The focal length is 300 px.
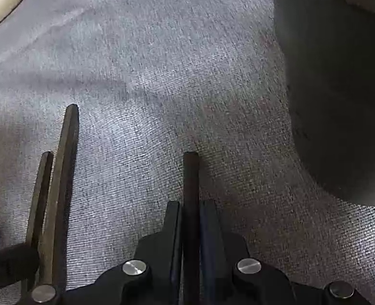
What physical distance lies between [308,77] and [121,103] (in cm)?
12.8

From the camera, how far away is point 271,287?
0.227ft

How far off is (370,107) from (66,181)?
15.4 cm

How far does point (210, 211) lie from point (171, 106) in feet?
0.230

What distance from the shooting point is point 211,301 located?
0.070 m

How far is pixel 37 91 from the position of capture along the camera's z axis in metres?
0.211

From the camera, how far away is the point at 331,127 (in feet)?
0.229

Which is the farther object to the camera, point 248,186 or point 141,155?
point 141,155

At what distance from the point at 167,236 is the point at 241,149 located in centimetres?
5.8

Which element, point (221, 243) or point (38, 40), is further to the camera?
point (38, 40)

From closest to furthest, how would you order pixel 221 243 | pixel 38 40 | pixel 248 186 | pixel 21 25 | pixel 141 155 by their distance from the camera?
pixel 221 243 < pixel 248 186 < pixel 141 155 < pixel 38 40 < pixel 21 25

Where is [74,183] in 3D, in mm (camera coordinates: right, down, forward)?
(-64, 18, 161)

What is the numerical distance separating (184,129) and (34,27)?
0.754ft

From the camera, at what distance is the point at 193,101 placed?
0.505 ft

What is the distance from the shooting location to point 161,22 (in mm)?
190

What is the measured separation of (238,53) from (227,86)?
23 mm

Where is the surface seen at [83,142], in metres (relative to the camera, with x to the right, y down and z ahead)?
(-0.062, -0.005, 0.171)

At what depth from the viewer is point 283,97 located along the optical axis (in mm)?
138

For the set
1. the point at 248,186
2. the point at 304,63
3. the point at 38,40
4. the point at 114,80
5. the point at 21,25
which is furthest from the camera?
the point at 21,25

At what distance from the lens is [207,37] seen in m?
0.170

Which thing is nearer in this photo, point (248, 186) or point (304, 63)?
point (304, 63)

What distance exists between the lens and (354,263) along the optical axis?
98 mm

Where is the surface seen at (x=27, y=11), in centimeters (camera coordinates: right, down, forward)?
(-19.5, -16.7, 29.3)
